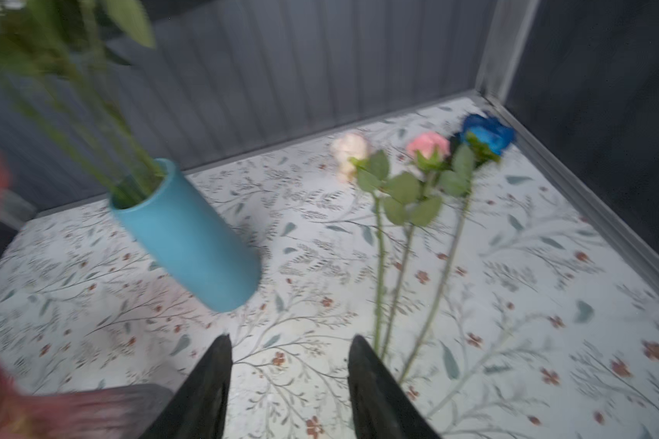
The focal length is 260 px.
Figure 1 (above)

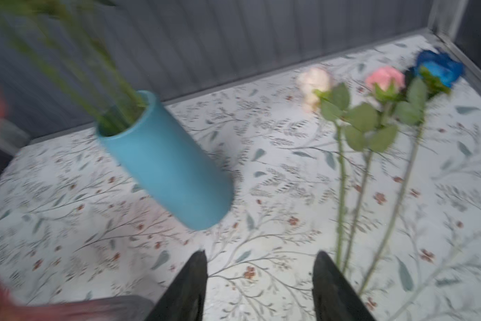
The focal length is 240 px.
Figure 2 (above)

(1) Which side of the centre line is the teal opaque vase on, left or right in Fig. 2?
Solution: Left
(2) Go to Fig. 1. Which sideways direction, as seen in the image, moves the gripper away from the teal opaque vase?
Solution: Right
